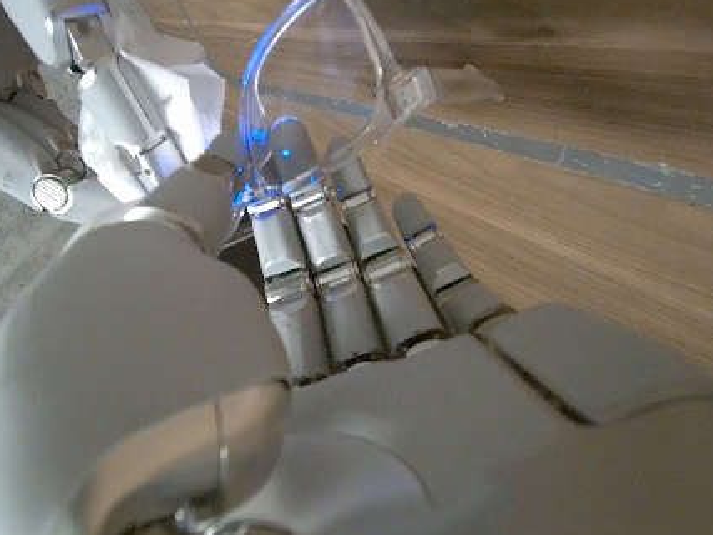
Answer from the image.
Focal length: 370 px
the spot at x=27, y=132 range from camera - 14 cm
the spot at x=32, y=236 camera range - 71 cm
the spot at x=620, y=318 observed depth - 36 cm
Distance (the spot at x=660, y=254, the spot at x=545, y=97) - 13 cm
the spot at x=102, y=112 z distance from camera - 13 cm
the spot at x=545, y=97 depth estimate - 27 cm
